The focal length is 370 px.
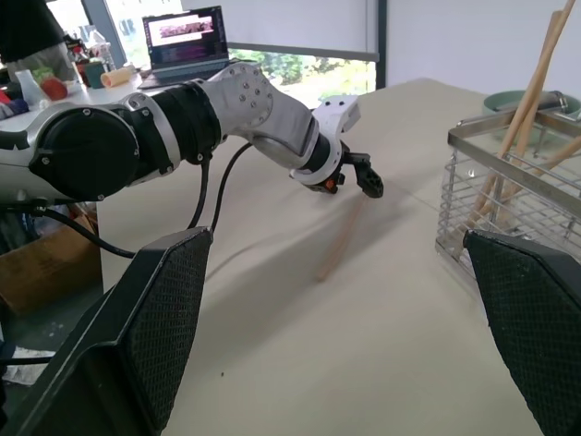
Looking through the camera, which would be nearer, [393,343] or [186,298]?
[186,298]

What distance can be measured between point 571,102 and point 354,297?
0.481m

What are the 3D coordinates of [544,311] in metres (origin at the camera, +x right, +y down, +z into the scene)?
(0.049, 0.018, 0.071)

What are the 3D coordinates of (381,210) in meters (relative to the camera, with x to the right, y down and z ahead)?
(0.112, -0.010, 0.451)

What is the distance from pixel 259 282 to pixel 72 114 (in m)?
0.223

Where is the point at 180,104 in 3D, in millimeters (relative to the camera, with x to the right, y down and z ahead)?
(-86, -89, 284)

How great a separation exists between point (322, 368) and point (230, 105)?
22.7cm

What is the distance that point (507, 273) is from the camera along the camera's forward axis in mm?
83

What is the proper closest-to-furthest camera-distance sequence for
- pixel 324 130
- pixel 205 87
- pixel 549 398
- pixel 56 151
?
1. pixel 549 398
2. pixel 56 151
3. pixel 205 87
4. pixel 324 130

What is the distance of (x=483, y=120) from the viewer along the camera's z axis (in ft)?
1.020

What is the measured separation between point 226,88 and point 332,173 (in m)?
0.159

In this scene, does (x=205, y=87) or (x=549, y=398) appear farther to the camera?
(x=205, y=87)

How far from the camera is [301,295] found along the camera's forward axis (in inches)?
13.84

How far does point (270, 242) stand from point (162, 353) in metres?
0.355

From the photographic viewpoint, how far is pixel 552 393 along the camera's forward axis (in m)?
0.070

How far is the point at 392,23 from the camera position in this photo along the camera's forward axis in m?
1.170

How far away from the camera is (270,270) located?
385 millimetres

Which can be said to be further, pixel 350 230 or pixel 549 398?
pixel 350 230

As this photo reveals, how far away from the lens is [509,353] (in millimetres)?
83

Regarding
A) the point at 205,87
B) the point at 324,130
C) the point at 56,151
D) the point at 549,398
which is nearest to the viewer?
the point at 549,398

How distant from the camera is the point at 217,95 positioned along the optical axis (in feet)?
0.988

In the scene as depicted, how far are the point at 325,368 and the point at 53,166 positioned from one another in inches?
9.42

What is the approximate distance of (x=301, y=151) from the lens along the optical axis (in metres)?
0.368
